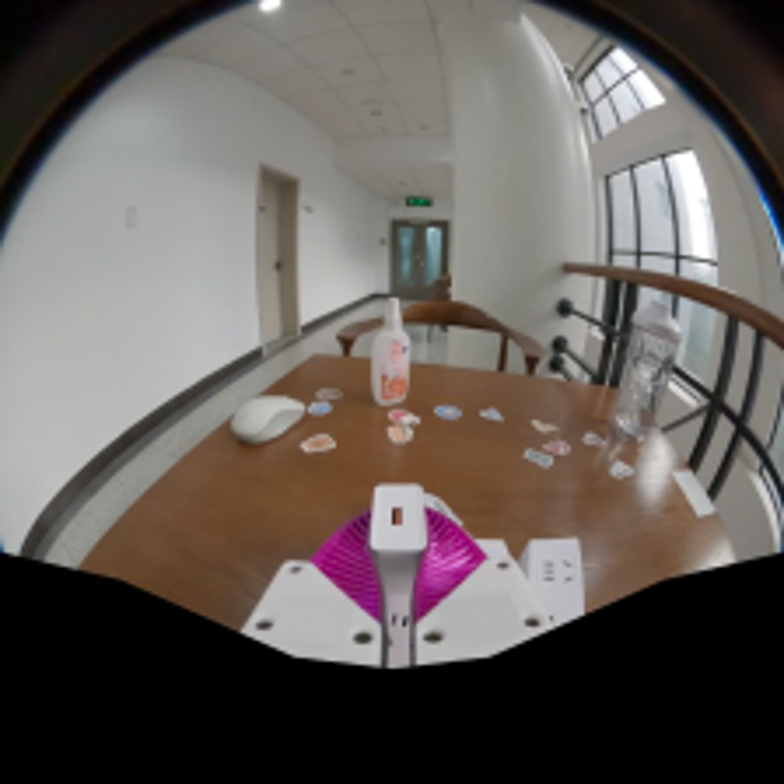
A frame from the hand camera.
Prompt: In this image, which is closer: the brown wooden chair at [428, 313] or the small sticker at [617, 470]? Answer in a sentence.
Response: I'd say the small sticker.

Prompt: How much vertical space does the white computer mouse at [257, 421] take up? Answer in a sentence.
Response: It's 1.5 inches tall.

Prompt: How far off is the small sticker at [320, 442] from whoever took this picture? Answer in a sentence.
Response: The depth is 14.0 inches.

